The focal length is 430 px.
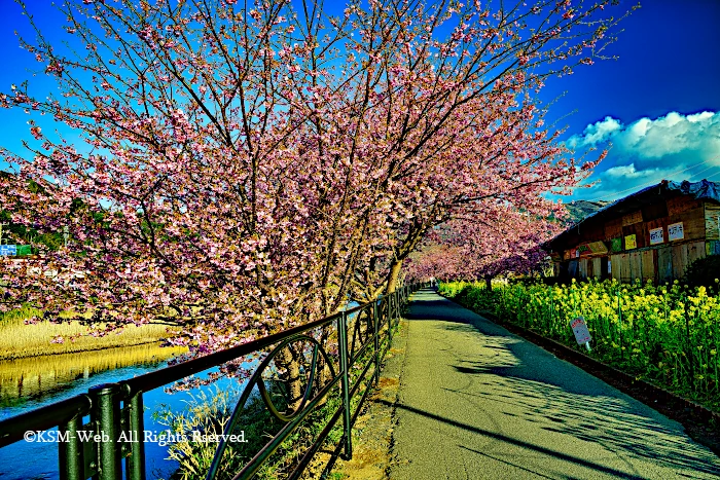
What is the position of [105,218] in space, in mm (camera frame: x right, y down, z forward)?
(-3209, -272, 5395)

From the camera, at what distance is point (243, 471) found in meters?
2.07

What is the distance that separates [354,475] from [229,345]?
2124 millimetres

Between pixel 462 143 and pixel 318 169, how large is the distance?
4.89 metres

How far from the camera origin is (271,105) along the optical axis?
17.7 ft

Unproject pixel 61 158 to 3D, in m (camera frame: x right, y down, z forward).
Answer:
(-3.57, -0.97, 5.11)

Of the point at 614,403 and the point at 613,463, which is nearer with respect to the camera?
the point at 613,463

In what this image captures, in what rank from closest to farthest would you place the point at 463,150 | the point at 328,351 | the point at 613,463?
the point at 613,463
the point at 328,351
the point at 463,150

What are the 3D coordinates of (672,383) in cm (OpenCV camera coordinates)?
(427, 197, 585)

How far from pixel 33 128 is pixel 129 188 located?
1496 mm

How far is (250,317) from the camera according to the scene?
5316mm

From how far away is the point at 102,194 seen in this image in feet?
16.6

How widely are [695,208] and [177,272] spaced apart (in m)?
11.5

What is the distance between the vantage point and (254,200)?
17.4ft

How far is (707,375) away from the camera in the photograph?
205 inches

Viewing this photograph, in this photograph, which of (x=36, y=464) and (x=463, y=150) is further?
(x=463, y=150)

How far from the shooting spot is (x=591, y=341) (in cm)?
891

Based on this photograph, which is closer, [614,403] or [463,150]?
[614,403]

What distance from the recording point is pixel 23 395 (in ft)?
40.2

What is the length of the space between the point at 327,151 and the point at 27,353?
18.4 m

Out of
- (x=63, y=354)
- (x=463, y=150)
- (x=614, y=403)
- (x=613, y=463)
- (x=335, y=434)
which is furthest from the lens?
(x=63, y=354)

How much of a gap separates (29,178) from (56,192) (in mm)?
569

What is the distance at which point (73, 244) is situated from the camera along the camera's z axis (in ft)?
18.0
